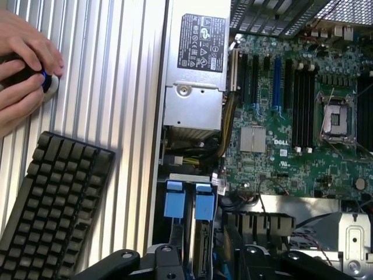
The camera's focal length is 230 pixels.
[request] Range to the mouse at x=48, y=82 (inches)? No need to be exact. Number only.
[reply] 15
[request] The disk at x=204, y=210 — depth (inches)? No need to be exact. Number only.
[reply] 10
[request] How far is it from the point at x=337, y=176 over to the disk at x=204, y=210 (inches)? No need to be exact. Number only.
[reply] 12
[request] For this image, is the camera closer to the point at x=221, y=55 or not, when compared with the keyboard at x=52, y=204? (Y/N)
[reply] Y
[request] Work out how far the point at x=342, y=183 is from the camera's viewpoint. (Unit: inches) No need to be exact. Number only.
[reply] 16
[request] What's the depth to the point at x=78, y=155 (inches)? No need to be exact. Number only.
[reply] 14
